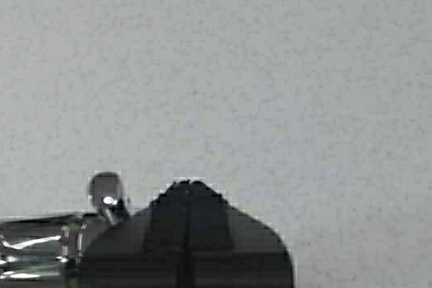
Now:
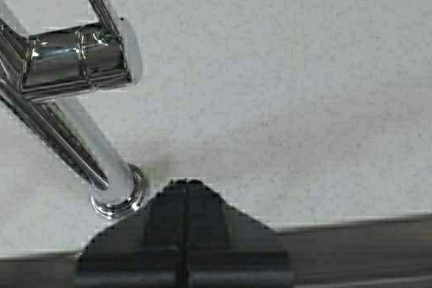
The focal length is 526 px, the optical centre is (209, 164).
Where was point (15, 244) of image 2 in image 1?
out of view
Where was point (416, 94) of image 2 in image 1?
out of view
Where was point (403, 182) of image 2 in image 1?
out of view
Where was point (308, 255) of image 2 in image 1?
out of view
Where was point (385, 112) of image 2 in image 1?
out of view
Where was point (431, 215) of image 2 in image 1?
out of view
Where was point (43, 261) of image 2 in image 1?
out of view
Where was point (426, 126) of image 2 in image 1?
out of view
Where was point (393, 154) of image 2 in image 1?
out of view
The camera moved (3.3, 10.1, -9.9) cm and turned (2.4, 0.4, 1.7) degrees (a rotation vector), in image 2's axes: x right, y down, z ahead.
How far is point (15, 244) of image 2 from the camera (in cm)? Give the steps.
In image 1: out of view, so can't triangulate
Estimated depth ≈ 47.1 cm
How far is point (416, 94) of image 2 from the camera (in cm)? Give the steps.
In image 1: out of view, so can't triangulate
Estimated depth ≈ 45.5 cm
